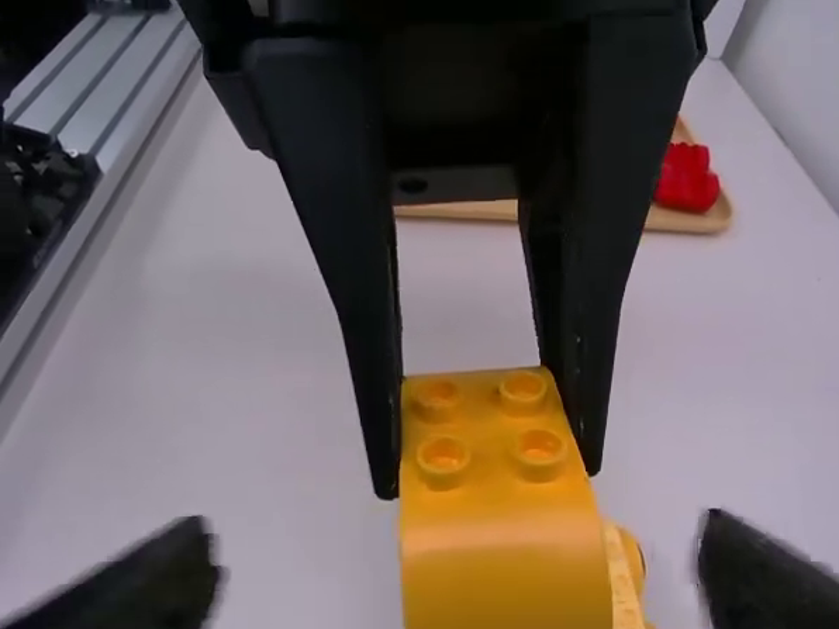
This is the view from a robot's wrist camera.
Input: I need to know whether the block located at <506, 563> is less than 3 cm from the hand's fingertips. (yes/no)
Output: yes
